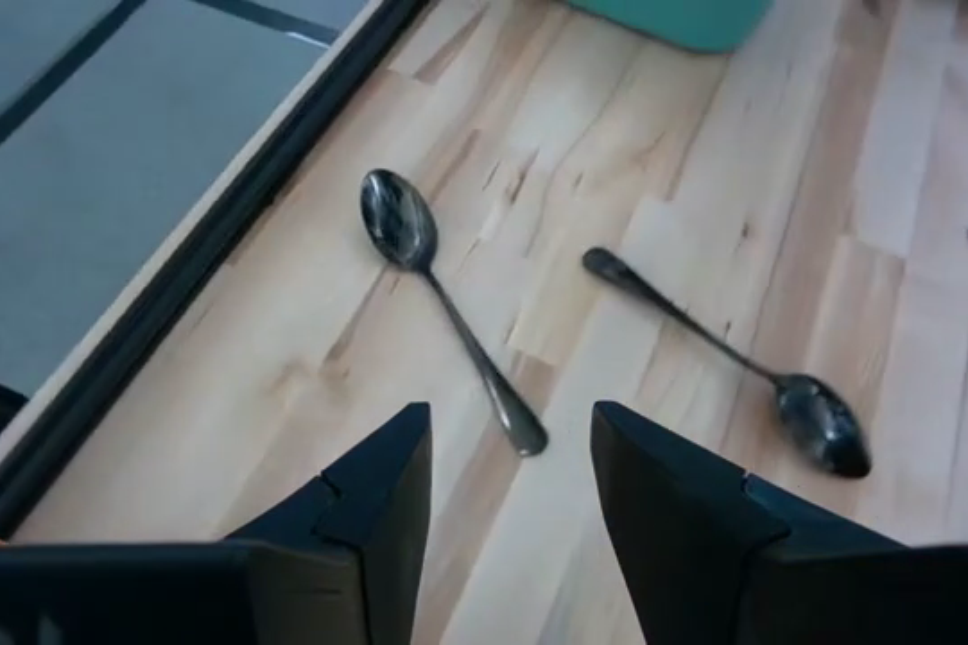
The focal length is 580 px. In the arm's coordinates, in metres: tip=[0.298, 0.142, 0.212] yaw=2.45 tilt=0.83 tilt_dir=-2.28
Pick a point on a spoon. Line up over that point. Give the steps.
Spoon: pixel (395, 208)
Where the gripper would land: (476, 558)
Offset right in the picture ~ -0.048 m
Offset up in the picture ~ 0.203 m
Picture right, in the arm's axes = (cos(yaw), sin(yaw)) = (cos(2.45), sin(2.45)) = (-0.770, 0.638)
Picture up, in the arm's axes = (-sin(yaw), cos(yaw)) = (-0.638, -0.770)
Move = offset right * picture right + offset up * picture up = -0.048 * (-0.770, 0.638) + 0.203 * (-0.638, -0.770) = (-0.093, -0.187) m
New position = tip + move = (0.298, 0.142) + (-0.093, -0.187) = (0.205, -0.045) m
Distance to move = sqrt((-0.093)**2 + (-0.187)**2) = 0.209 m
Already lined up (within 0.02 m)? 0.209 >= 0.02, so no
